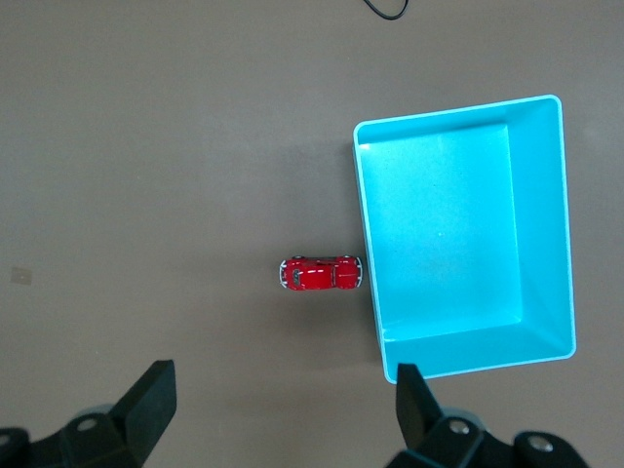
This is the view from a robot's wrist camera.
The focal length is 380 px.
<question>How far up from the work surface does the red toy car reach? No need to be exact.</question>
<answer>4 cm</answer>
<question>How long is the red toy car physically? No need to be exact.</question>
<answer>11 cm</answer>
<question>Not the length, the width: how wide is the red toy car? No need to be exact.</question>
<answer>4 cm</answer>
